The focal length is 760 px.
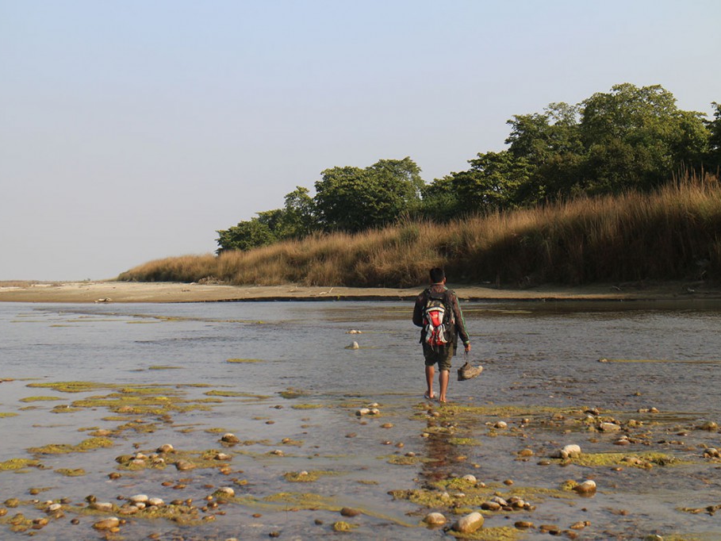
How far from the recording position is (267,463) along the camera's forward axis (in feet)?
18.2

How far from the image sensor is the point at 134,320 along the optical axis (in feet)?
68.9

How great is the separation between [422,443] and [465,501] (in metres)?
1.51

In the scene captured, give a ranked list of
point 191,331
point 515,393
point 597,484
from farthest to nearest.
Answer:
point 191,331, point 515,393, point 597,484

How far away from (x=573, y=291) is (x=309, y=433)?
1906 cm

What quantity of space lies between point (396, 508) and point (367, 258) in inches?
1174

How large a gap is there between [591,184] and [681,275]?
16.7 m

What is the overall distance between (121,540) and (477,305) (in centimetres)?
1942

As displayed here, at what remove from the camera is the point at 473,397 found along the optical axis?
821cm

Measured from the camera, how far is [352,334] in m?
14.9

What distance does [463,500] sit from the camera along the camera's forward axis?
15.2 feet

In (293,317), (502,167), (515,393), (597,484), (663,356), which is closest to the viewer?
(597,484)

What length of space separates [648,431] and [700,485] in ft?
4.99

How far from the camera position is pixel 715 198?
22656mm

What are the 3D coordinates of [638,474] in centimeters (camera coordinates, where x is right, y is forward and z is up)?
(185, 510, -136)

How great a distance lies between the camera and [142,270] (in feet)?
206

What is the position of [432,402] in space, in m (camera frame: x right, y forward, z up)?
(0.75, 7.95, -1.38)

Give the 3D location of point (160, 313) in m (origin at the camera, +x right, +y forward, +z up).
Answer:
(-6.33, 23.95, -1.37)

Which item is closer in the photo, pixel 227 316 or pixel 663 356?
pixel 663 356

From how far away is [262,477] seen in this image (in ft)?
17.1

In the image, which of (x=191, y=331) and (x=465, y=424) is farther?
(x=191, y=331)

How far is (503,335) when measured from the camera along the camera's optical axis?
45.8 ft

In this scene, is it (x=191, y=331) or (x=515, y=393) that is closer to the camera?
(x=515, y=393)
